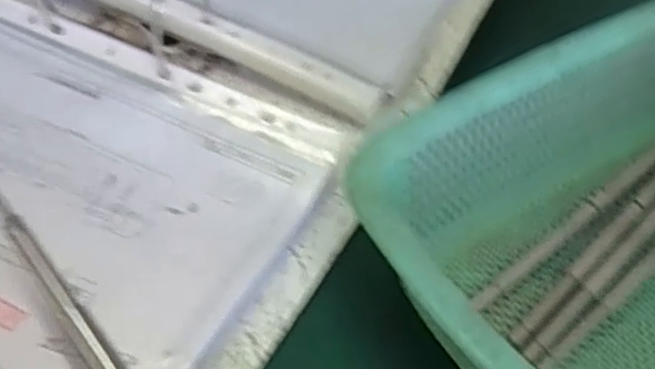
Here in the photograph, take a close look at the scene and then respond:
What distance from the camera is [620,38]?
35.3 cm

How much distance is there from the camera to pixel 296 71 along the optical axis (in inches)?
15.58

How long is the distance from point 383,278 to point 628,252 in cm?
12.1

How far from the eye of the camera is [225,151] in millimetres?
362

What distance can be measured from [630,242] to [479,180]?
0.081 m

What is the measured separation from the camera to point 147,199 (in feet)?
1.132

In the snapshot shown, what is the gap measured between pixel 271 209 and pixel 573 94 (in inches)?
6.93

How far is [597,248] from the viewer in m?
0.327

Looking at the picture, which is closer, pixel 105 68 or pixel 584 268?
pixel 584 268

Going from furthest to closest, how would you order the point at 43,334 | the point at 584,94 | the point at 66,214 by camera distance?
the point at 584,94 > the point at 66,214 > the point at 43,334

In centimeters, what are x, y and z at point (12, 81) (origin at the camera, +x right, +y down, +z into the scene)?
(-17.6, -5.7, 39.0)

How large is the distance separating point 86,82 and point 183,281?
0.475ft

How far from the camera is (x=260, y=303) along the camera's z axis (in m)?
0.322

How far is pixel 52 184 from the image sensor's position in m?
0.348

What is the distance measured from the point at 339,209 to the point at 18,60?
207 millimetres

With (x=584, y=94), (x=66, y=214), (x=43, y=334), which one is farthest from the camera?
(x=584, y=94)

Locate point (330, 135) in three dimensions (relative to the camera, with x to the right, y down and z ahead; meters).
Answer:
(0.002, -0.026, 0.365)

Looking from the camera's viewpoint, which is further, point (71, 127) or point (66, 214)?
point (71, 127)

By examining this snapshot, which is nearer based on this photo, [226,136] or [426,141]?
[426,141]

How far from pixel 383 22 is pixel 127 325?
1.493ft

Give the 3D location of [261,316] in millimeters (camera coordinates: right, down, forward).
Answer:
(-31, 62, 319)

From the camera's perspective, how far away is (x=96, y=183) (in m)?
0.348

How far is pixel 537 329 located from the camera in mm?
300
